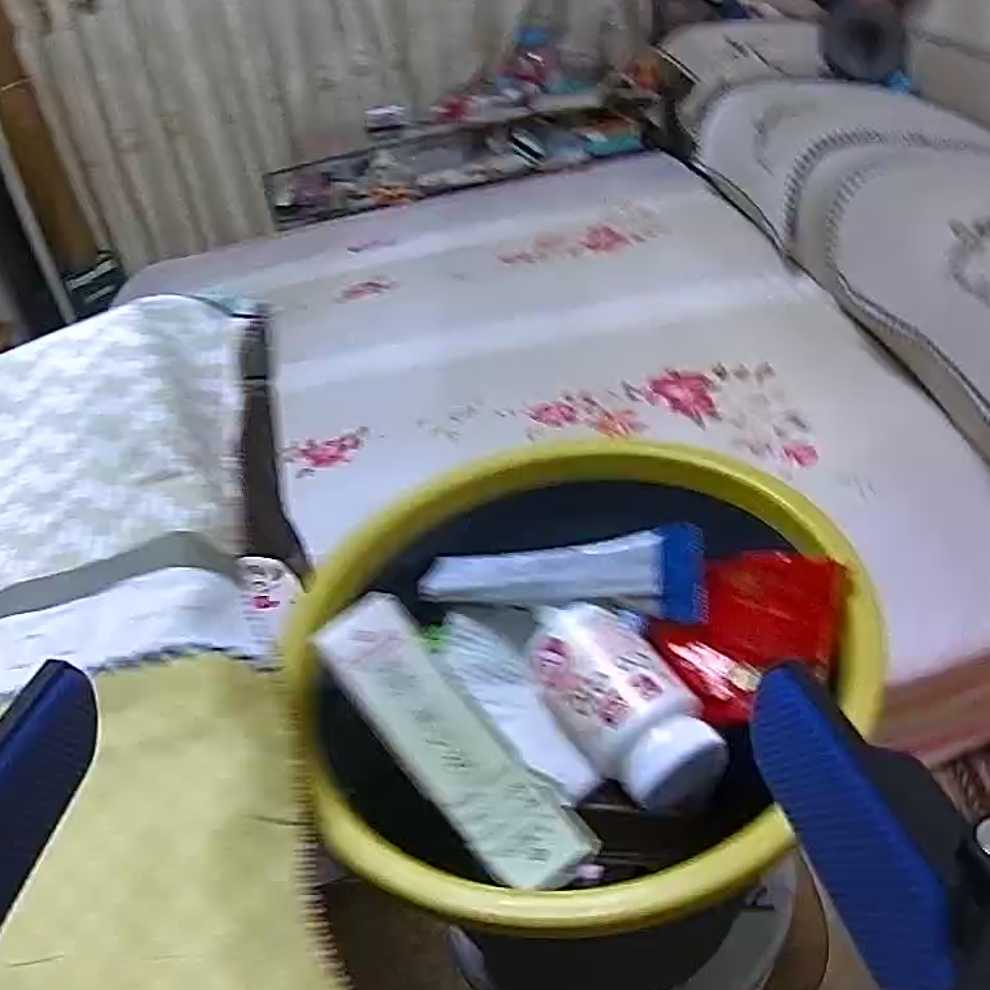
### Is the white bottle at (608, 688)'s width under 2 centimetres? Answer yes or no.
no

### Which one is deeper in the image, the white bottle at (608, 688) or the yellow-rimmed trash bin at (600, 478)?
the yellow-rimmed trash bin

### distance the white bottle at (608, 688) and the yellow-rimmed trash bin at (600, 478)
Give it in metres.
0.115 metres

